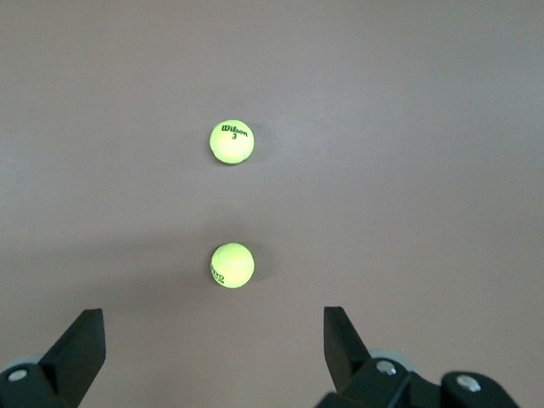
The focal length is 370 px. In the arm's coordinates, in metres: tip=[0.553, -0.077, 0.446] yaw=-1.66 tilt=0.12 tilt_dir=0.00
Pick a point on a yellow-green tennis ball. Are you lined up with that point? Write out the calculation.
Yellow-green tennis ball: pixel (233, 259)
Going straight down, the gripper lands at: (233, 216)
Offset right in the image ≈ 0.000 m
Offset up in the image ≈ -0.057 m
Image right, in the arm's axes = (cos(yaw), sin(yaw)) = (cos(-1.66), sin(-1.66)) = (-0.089, -0.996)
Image up, in the arm's axes = (-sin(yaw), cos(yaw)) = (0.996, -0.089)
Move = offset right × image right + offset up × image up = 0.000 × (-0.089, -0.996) + (-0.057) × (0.996, -0.089) = (-0.057, 0.005) m
Goal = tip + move = (0.553, -0.077) + (-0.057, 0.005) = (0.496, -0.072) m
Length of the move = √((-0.057)² + 0.005²) = 0.057 m
Lined up (within 0.02 m)? 0.057 ≥ 0.02, so no
